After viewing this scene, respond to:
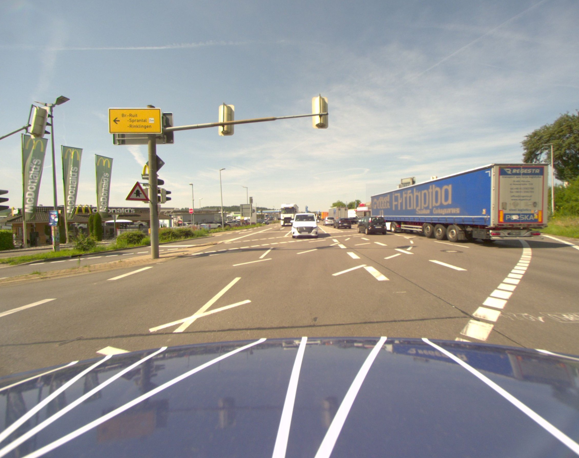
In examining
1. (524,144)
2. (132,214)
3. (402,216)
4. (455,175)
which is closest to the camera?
(455,175)

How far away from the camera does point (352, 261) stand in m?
8.49

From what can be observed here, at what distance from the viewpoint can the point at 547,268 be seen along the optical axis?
22.4 ft

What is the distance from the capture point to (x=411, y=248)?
1150 centimetres

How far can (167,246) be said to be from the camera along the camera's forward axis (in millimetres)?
16887

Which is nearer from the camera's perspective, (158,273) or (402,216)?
(158,273)

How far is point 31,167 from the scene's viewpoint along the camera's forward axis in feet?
65.5

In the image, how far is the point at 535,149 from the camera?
35.1 m

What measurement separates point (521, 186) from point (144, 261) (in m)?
16.6

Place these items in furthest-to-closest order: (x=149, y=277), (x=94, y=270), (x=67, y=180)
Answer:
(x=67, y=180) → (x=94, y=270) → (x=149, y=277)

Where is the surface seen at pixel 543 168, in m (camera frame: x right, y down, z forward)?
(10.86, -2.58, 9.15)

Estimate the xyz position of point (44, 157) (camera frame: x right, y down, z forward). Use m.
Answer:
(-19.83, -5.84, 20.33)

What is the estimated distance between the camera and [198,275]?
7.54 m

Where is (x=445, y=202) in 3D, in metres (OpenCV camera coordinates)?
(9.52, -1.62, 13.54)

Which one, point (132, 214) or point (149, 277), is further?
point (132, 214)

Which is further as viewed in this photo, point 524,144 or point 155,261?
point 524,144

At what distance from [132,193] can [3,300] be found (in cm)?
437

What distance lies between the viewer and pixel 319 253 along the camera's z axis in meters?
10.6

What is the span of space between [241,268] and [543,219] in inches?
499

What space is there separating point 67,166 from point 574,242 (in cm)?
3939

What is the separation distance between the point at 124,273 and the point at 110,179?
77.6 feet

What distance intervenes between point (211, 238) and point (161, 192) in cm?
1255

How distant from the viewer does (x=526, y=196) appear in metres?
9.21
